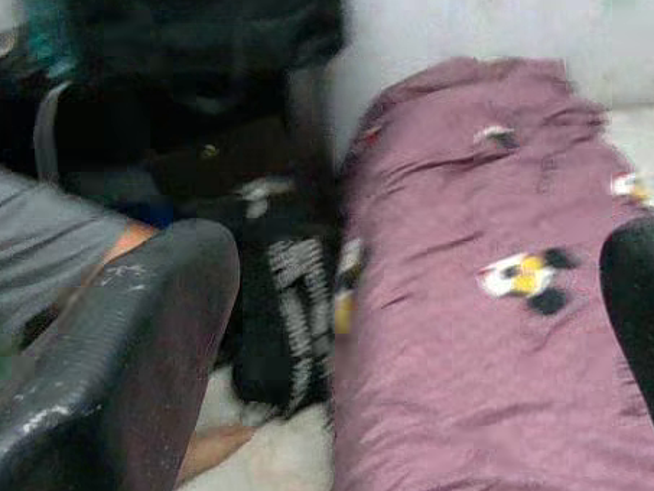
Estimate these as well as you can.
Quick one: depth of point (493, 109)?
111.7 cm from the camera.
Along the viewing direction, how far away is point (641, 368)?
It's about 8.6 cm away.
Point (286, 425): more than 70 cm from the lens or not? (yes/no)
yes
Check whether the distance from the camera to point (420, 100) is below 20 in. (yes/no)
no
